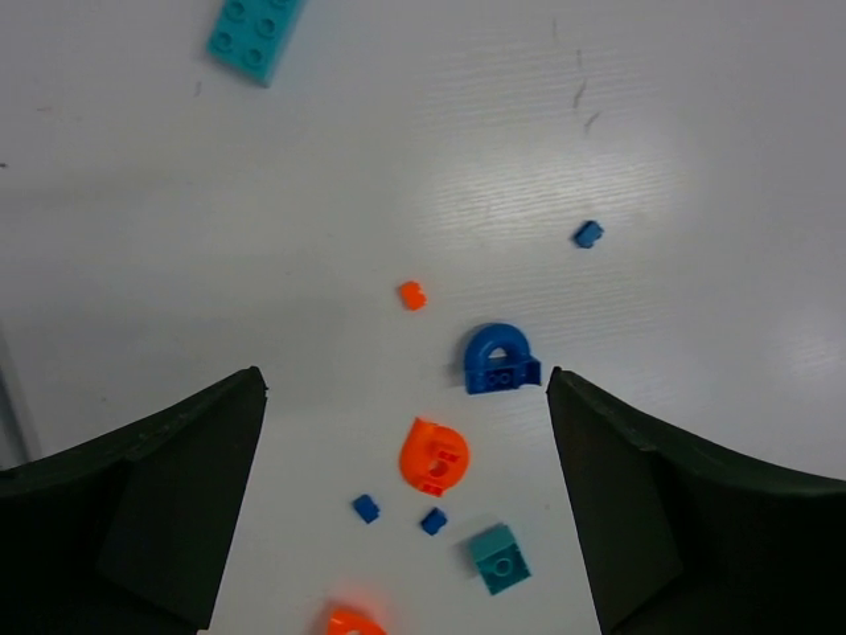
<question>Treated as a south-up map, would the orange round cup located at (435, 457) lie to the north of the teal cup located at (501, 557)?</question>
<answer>no</answer>
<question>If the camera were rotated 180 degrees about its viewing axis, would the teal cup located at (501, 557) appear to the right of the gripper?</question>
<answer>no</answer>
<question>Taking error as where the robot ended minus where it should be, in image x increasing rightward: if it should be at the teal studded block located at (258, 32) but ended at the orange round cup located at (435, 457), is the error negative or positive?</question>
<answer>positive</answer>
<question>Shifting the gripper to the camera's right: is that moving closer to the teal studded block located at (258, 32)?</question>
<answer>no</answer>
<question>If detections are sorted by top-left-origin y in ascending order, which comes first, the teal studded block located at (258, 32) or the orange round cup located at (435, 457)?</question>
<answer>the teal studded block</answer>
